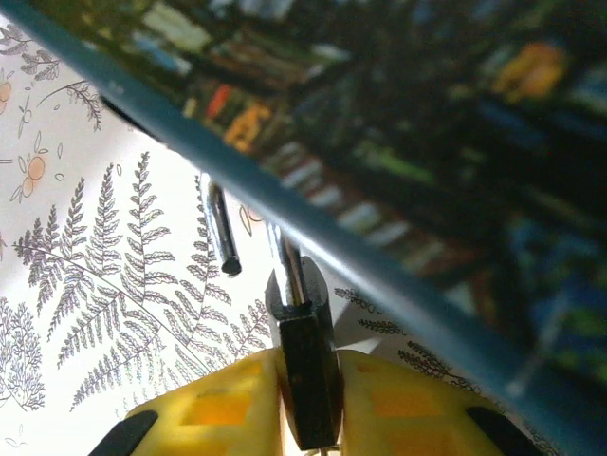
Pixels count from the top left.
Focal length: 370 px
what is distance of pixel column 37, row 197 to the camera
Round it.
17 centimeters

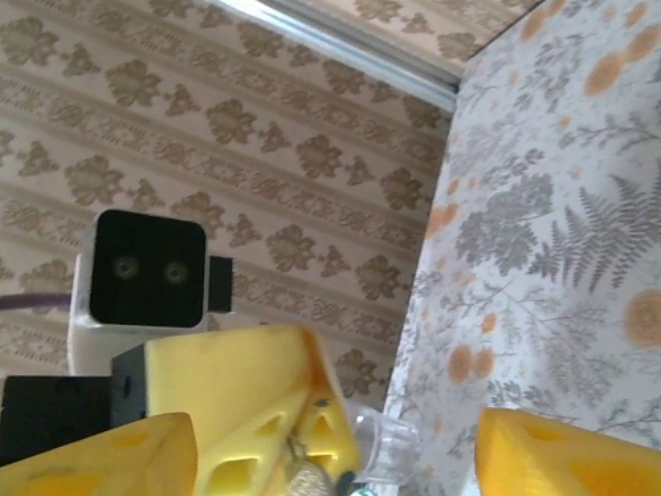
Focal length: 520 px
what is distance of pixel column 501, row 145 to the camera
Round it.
59 centimeters

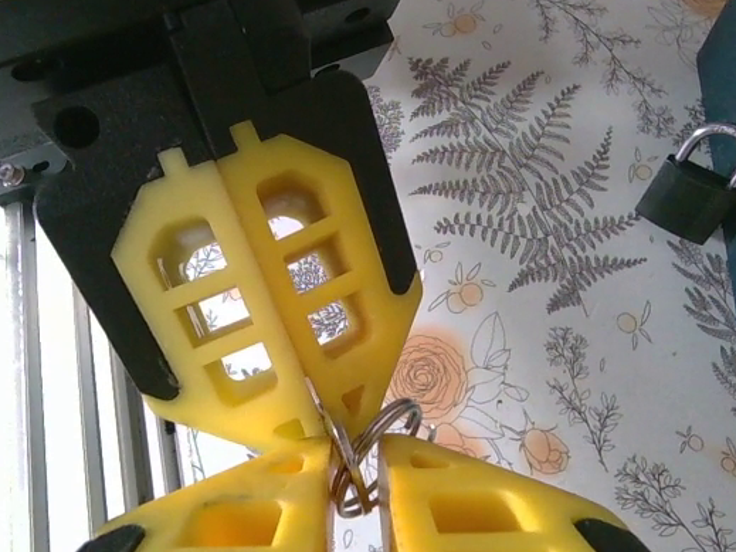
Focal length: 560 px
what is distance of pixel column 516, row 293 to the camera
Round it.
25 centimeters

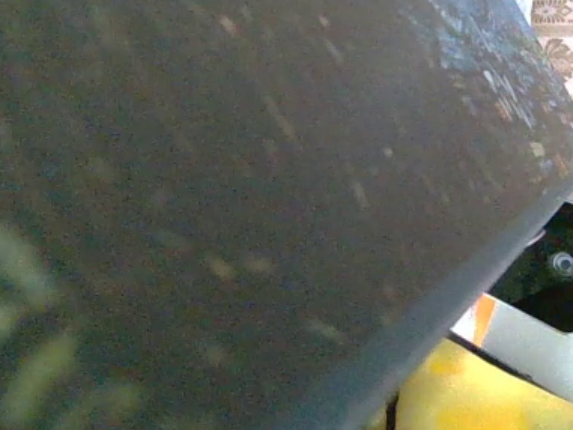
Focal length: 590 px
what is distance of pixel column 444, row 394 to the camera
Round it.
7 centimeters

